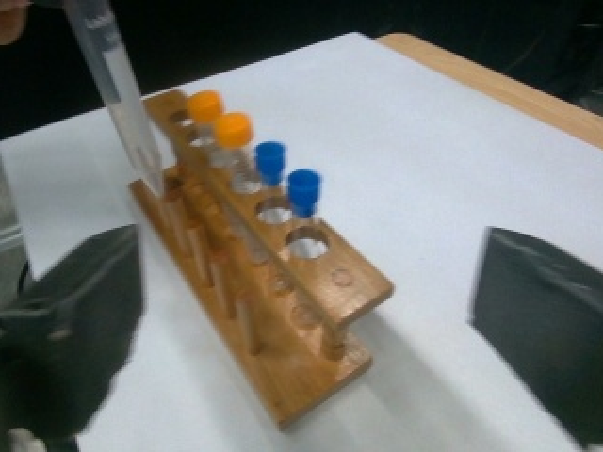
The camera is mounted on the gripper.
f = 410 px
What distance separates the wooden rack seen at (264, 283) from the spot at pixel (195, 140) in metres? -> Roughly 0.11 m
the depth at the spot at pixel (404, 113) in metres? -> Roughly 0.46 m
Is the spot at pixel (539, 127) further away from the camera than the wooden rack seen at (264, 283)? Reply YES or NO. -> YES
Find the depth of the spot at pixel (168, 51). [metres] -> Roughly 1.04 m
